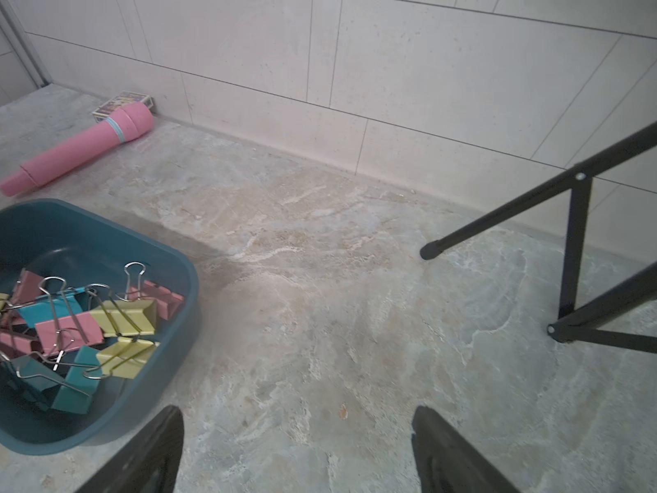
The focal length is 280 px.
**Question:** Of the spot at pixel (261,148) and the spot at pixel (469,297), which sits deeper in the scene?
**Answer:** The spot at pixel (261,148).

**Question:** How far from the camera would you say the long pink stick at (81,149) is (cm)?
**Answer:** Approximately 39.4 cm.

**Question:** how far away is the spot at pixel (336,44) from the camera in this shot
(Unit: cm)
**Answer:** Approximately 37.9 cm.

